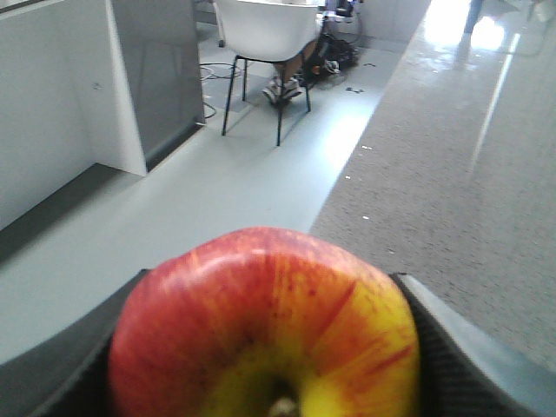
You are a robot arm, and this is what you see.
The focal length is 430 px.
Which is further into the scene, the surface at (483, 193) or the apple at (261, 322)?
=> The surface at (483, 193).
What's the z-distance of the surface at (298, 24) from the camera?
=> 89.0 inches.
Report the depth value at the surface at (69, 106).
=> 82.3 inches.
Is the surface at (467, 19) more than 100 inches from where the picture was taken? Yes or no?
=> No.
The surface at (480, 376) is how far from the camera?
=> 2.9 inches.
